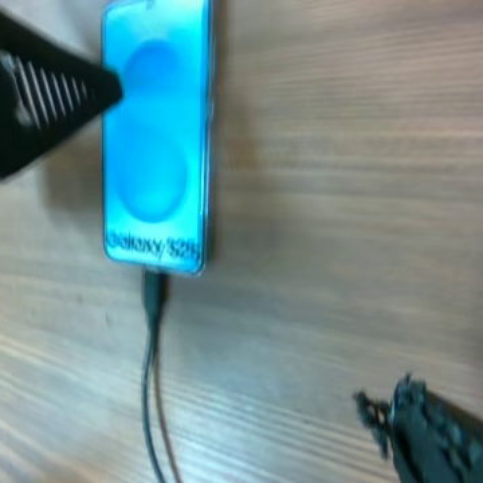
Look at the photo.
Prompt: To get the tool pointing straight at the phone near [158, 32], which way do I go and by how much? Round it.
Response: Left: 0.01 meters / up: 0.08 meters

